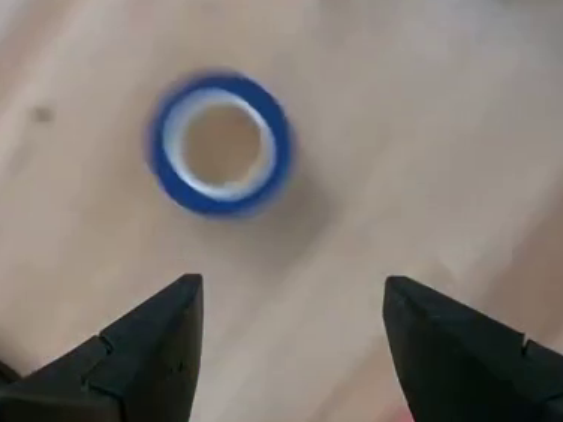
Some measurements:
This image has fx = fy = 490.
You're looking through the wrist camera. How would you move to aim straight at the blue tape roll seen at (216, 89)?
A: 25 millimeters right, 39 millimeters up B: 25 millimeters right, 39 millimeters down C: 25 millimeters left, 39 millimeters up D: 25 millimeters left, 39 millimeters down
C
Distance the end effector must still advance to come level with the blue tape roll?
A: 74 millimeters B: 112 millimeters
B
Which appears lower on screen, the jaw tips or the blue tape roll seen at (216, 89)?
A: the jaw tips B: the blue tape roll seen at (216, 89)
A
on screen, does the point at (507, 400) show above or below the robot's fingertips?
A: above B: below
B
